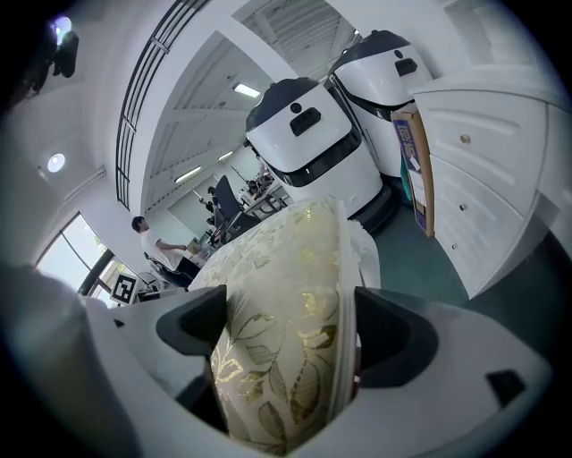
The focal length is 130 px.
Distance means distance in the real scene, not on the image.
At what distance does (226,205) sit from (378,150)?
55.89 inches

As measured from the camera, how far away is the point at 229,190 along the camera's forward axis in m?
1.186

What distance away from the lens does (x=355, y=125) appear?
2.571 feet

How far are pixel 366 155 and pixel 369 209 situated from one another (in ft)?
1.115

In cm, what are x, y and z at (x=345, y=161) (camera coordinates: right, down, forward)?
(30.6, -34.2, 65.9)

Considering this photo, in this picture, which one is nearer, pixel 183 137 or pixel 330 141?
pixel 330 141

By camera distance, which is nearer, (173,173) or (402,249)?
(402,249)

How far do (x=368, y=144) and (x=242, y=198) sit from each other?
175.4 cm

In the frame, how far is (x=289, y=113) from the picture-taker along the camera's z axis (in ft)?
1.760

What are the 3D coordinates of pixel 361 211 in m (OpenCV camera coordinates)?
(0.472, -0.086, 0.812)

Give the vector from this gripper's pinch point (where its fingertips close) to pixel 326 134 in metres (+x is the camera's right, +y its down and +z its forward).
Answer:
(0.200, -0.513, 0.495)

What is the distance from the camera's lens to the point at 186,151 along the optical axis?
3121mm

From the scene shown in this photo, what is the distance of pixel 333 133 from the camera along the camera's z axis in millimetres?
600

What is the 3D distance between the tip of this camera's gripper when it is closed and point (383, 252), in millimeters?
901

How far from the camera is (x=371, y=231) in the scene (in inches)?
32.40

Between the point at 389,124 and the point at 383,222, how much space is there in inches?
24.76

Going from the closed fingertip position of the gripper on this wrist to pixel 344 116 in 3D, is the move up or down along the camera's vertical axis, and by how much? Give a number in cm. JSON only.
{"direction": "up", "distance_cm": 63.7}

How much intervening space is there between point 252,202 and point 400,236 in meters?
1.861

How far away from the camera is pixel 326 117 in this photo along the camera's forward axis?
22.26 inches

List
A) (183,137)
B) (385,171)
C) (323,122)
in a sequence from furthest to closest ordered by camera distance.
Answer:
(183,137)
(385,171)
(323,122)

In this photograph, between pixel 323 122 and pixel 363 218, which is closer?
pixel 323 122

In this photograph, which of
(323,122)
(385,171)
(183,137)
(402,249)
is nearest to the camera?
(323,122)

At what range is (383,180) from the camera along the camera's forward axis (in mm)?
864

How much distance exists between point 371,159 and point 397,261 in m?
0.636

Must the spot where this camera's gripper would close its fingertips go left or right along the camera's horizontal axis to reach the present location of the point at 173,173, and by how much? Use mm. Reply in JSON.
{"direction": "left", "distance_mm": 3513}

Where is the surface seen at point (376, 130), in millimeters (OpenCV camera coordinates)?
(528, -568, 627)

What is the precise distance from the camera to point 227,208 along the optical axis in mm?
1354
